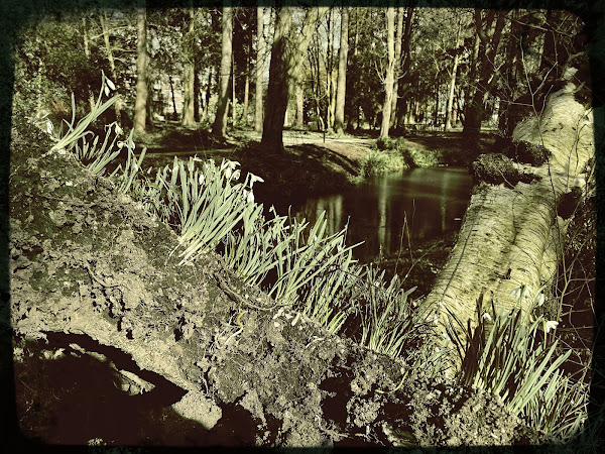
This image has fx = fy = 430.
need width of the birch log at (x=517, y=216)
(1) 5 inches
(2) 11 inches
2
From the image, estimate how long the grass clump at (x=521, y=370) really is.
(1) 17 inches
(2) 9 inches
2
